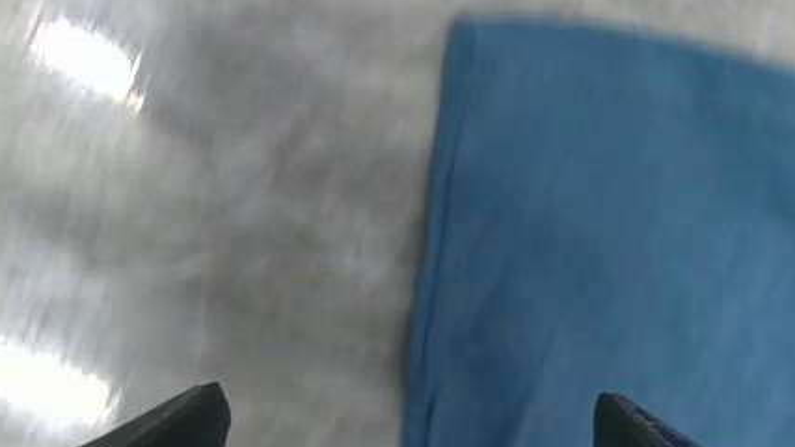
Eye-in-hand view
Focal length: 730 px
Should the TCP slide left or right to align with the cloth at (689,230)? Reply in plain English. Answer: In this image, the cloth at (689,230) sits on the gripper's right.
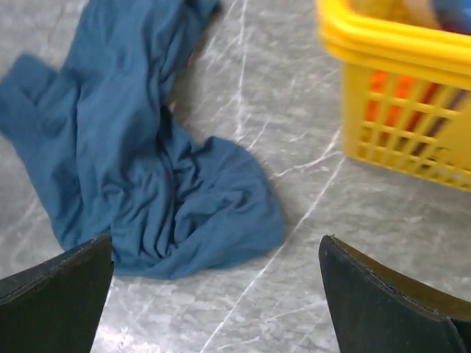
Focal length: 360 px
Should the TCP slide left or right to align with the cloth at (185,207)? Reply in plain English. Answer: In this image, the cloth at (185,207) sits on the gripper's left.
